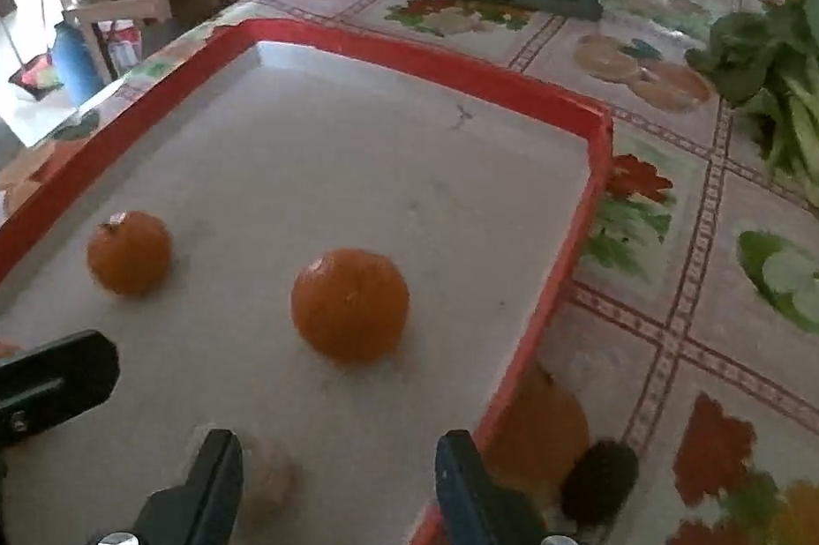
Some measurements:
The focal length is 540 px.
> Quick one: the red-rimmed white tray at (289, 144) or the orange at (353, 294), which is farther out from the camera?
The red-rimmed white tray
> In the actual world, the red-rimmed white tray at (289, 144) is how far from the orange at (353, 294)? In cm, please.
11.4 cm
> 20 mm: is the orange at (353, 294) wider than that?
Yes
